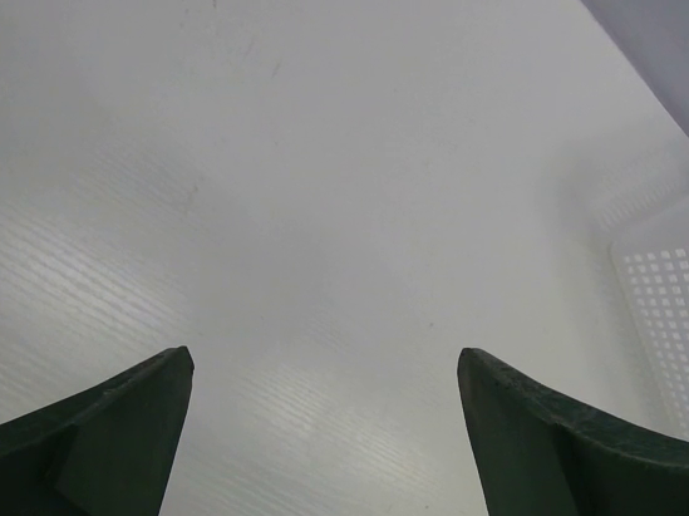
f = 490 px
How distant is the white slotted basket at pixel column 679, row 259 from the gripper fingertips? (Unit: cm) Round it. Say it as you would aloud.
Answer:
thirty-seven centimetres
